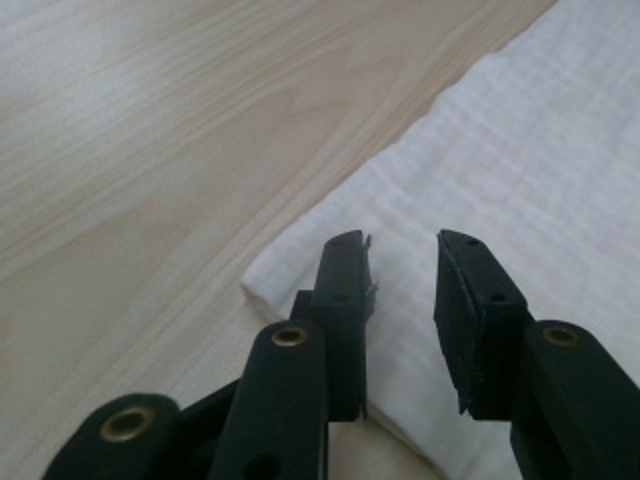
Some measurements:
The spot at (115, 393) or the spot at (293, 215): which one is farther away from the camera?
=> The spot at (293, 215)
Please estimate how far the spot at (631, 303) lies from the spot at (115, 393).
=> 163 millimeters
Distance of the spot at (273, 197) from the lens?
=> 155 millimeters
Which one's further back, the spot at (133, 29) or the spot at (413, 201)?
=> The spot at (133, 29)
